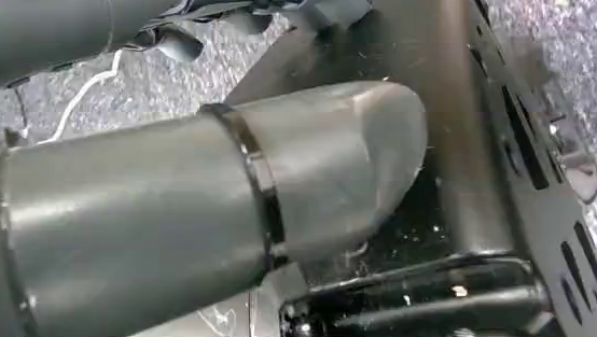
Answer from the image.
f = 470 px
Along the camera's viewing axis, the spot at (343,279) is 98mm out.
In camera coordinates, the spot at (452,174) has a depth of 94mm.
The camera sees the spot at (460,93) at a depth of 108mm.
